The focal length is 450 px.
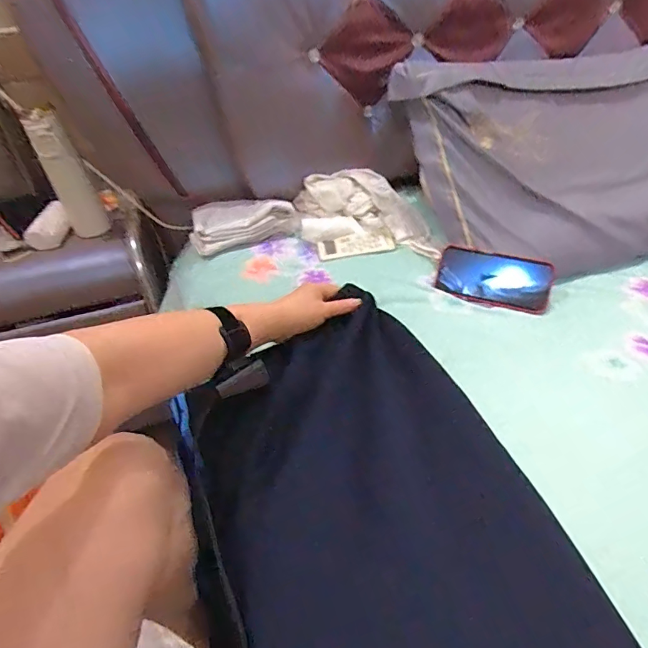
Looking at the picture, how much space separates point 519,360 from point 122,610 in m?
0.517

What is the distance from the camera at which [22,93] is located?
0.961 m

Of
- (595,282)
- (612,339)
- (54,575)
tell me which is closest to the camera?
(54,575)

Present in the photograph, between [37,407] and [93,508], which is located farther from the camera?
[93,508]

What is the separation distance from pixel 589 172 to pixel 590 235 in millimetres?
135

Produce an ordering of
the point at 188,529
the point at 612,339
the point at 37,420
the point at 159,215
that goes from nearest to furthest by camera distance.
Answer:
the point at 37,420, the point at 188,529, the point at 612,339, the point at 159,215

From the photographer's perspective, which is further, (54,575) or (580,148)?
(580,148)

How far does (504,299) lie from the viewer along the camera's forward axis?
677mm

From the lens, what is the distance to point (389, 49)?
0.797 meters

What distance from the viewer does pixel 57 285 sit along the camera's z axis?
921 millimetres

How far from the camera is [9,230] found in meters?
0.872

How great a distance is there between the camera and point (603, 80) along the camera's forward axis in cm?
82.8

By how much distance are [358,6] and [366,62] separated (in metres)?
0.093

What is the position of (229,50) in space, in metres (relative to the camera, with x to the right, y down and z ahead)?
(-0.172, -0.495, 0.824)

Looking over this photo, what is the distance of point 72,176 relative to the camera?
37.25 inches

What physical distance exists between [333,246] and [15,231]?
0.613 meters

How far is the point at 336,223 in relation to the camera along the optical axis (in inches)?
32.65

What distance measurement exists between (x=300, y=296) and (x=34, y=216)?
610mm

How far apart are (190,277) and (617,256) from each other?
28.16 inches

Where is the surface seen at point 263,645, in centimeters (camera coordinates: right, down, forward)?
(-7.1, 37.6, 53.2)

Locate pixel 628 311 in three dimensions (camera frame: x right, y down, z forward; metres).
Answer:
(0.425, -0.017, 0.633)

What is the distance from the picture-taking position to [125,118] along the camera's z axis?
91.8 cm

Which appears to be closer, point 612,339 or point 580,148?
point 612,339
